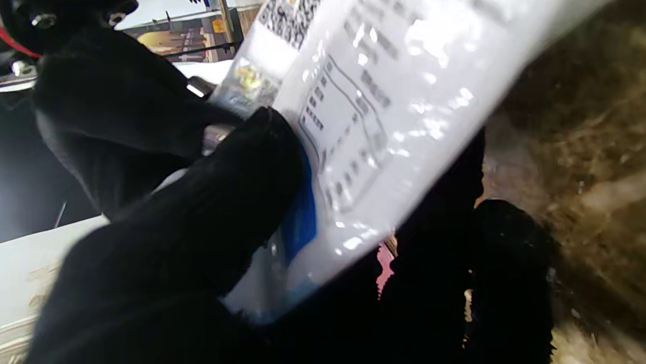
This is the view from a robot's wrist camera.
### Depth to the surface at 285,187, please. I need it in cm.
approx. 8.1 centimeters

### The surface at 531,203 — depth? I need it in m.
approx. 0.100 meters

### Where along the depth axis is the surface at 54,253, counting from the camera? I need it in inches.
approx. 40.4 inches

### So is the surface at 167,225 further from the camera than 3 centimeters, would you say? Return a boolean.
true

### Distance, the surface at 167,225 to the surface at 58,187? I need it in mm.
approx. 3921 millimeters

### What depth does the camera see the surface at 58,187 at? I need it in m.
approx. 3.079 meters

